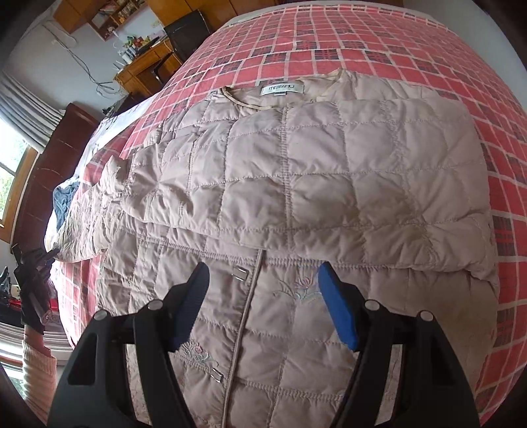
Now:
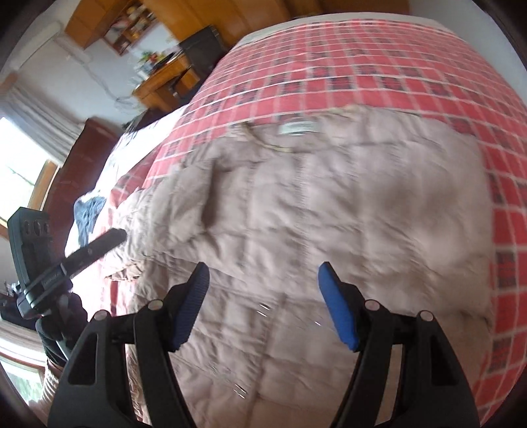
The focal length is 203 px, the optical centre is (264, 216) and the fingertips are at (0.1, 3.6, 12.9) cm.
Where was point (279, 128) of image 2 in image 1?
[261, 90]
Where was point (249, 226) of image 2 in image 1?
[225, 178]
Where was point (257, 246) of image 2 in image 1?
[234, 199]
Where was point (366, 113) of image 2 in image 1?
[352, 76]
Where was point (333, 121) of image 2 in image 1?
[317, 84]
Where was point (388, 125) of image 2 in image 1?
[375, 87]
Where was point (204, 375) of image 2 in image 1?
[175, 357]
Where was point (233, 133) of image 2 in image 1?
[212, 96]
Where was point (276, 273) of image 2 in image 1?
[256, 227]
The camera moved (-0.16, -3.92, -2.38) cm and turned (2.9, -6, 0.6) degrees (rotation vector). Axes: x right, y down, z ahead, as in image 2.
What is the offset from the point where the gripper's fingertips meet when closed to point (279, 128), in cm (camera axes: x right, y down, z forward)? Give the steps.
In image 1: (261, 90)
Lens distortion: too large to triangulate
Estimated depth ~ 28.7 cm
Right of the camera ~ 2.3 cm
Down from the camera ~ -13.2 cm
From the fingertips = (right, down, depth) - fingertips = (2.3, -13.2, 28.7) - (0.1, 3.6, 12.9) = (2.2, -16.8, 15.8) cm
Between the fingers? no
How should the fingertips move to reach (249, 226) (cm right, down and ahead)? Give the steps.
In image 1: (225, 178)
Lens distortion: small
Without the rotation = (225, 178) rotated by (-2.9, 6, -0.6) degrees = (247, 189)
Parallax in y = 189 - 226 = -37 px
Pixels from centre = 189 - 216 = -27 px
Depth = (focal length * move down - pixels from centre * move ahead) / parallax = (203 * (-3.92) - (-27) * (-2.38)) / (-37) = (-795.76 - 64.26) / (-37) = -860.02 / (-37) = 23.2 cm
Right of the camera = (x - centre x) * depth / focal length = (249 - 264) * 23.2 / 203 = -1.7 cm
Down from the camera = (y - centre y) * depth / focal length = (226 - 216) * 23.2 / 203 = 1.1 cm
From the fingertips = (right, down, depth) - fingertips = (-1.7, 1.1, 23.2) - (0.1, 3.6, 12.9) = (-1.8, -2.5, 10.3) cm
Between the fingers? no
